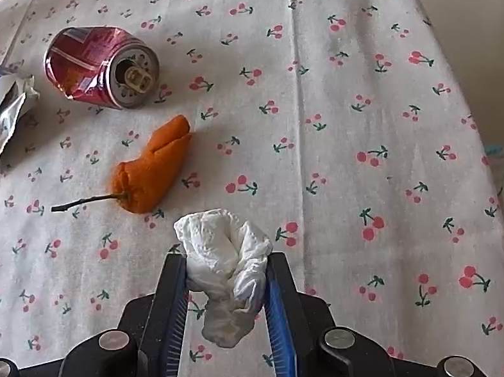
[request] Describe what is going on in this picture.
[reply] A gripper with two dark jaws reaches in from the bottom, with a crumpled white tissue between the jaw tips. Beyond it lie an orange object with a dark stem-like piece, a dented red can on its side and part of a silvery wrapper at the left edge. Everything is spread over a light fabric printed with red cherries and green leaves.
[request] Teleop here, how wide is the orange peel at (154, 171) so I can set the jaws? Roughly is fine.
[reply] around 3 cm
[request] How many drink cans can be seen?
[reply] One
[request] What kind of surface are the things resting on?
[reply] A pale cloth with a small cherry print
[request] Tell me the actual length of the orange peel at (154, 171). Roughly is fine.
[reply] around 6 cm
